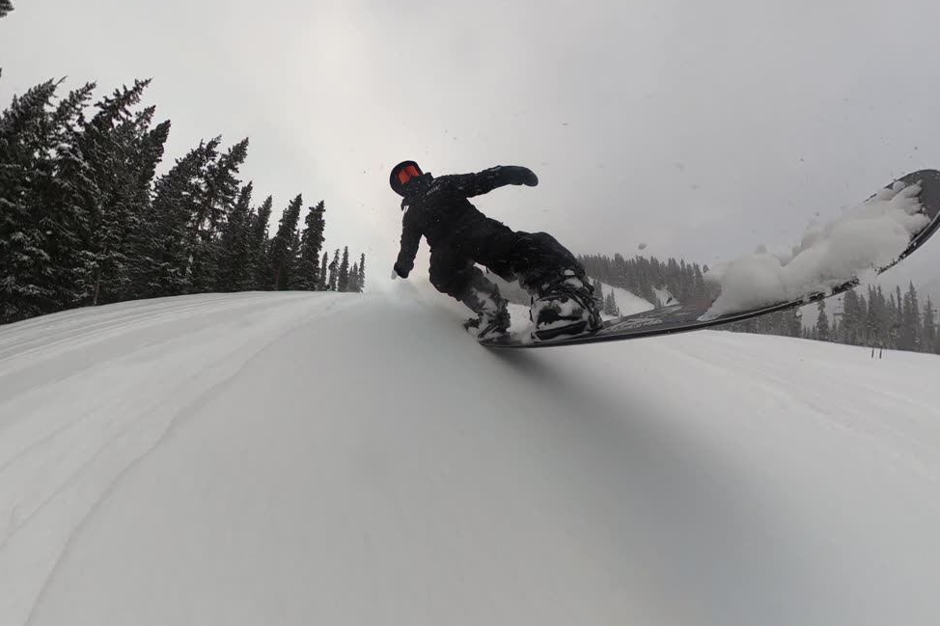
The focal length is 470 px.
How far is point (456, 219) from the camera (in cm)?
173.4
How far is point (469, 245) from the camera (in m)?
1.676
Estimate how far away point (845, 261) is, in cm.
116.1
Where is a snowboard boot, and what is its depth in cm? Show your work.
Position in the image: (565, 306)
Endpoints: (533, 332), (591, 285)
Span in pixels = √((591 - 533)² + (332 - 285)²) = 75 px
Actual span ≈ 22.5 cm
Distance = focal length × actual span / span in pixels = 470 × 22.5 / 75 = 141.0 cm
